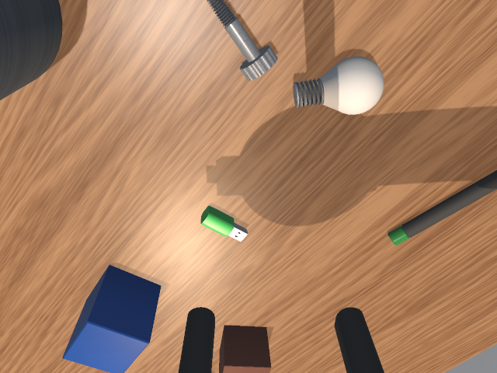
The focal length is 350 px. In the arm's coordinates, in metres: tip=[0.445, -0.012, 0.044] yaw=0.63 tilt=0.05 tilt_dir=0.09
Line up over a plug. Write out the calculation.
Plug: pixel (222, 224)
Where the gripper would land: (256, 190)
Offset right in the picture ≈ -0.023 m
Offset up in the picture ≈ -0.018 m
Picture right, in the arm's axes = (cos(yaw), sin(yaw)) = (cos(0.63), sin(0.63)) = (0.808, 0.589)
Picture up, in the arm's axes = (-sin(yaw), cos(yaw)) = (-0.589, 0.808)
Move = offset right × picture right + offset up × picture up = -0.023 × (0.808, 0.589) + (-0.018) × (-0.589, 0.808) = (-0.008, -0.028) m
Goal = tip + move = (0.445, -0.012) + (-0.008, -0.028) = (0.437, -0.040) m
Length of the move = √((-0.008)² + (-0.028)²) = 0.029 m
Already lined up (within 0.02 m)? 0.029 ≥ 0.02, so no
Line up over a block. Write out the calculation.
Block: pixel (114, 322)
Where the gripper would land: (256, 190)
Offset right in the picture ≈ -0.094 m
Offset up in the picture ≈ -0.071 m
Picture right, in the arm's axes = (cos(yaw), sin(yaw)) = (cos(0.63), sin(0.63)) = (0.808, 0.589)
Picture up, in the arm's axes = (-sin(yaw), cos(yaw)) = (-0.589, 0.808)
Move = offset right × picture right + offset up × picture up = -0.094 × (0.808, 0.589) + (-0.071) × (-0.589, 0.808) = (-0.034, -0.113) m
Goal = tip + move = (0.445, -0.012) + (-0.034, -0.113) = (0.411, -0.125) m
Length of the move = √((-0.034)² + (-0.113)²) = 0.118 m
Already lined up (within 0.02 m)? 0.118 ≥ 0.02, so no
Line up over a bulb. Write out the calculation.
Bulb: pixel (343, 87)
Where the gripper would land: (256, 190)
Offset right in the picture ≈ 0.040 m
Offset up in the picture ≈ 0.076 m
Picture right, in the arm's axes = (cos(yaw), sin(yaw)) = (cos(0.63), sin(0.63)) = (0.808, 0.589)
Picture up, in the arm's axes = (-sin(yaw), cos(yaw)) = (-0.589, 0.808)
Move = offset right × picture right + offset up × picture up = 0.040 × (0.808, 0.589) + 0.076 × (-0.589, 0.808) = (-0.012, 0.085) m
Goal = tip + move = (0.445, -0.012) + (-0.012, 0.085) = (0.433, 0.073) m
Length of the move = √((-0.012)² + 0.085²) = 0.086 m
Already lined up (within 0.02 m)? 0.086 ≥ 0.02, so no
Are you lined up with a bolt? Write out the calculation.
Bolt: pixel (244, 42)
Where the gripper would land: (256, 190)
Offset right in the picture ≈ -0.010 m
Offset up in the picture ≈ 0.095 m
Picture right, in the arm's axes = (cos(yaw), sin(yaw)) = (cos(0.63), sin(0.63)) = (0.808, 0.589)
Picture up, in the arm's axes = (-sin(yaw), cos(yaw)) = (-0.589, 0.808)
Move = offset right × picture right + offset up × picture up = -0.010 × (0.808, 0.589) + 0.095 × (-0.589, 0.808) = (-0.064, 0.071) m
Goal = tip + move = (0.445, -0.012) + (-0.064, 0.071) = (0.381, 0.059) m
Length of the move = √((-0.064)² + 0.071²) = 0.096 m
Lined up (within 0.02 m)? 0.096 ≥ 0.02, so no
